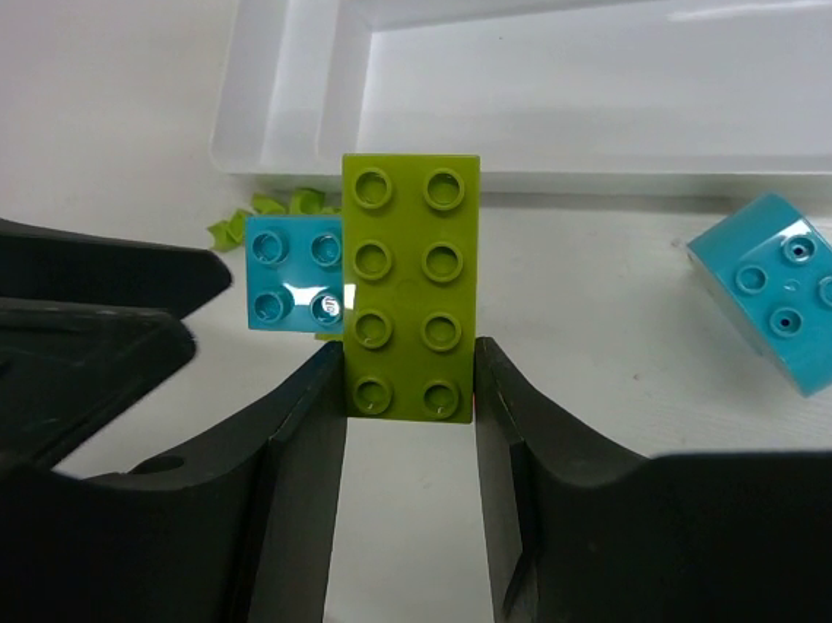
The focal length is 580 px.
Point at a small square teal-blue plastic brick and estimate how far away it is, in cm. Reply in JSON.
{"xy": [294, 270], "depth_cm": 15.4}
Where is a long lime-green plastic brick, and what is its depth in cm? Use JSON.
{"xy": [410, 258], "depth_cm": 13.1}
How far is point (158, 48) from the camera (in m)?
0.438
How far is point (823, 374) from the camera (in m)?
0.174
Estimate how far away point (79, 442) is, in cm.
12.4
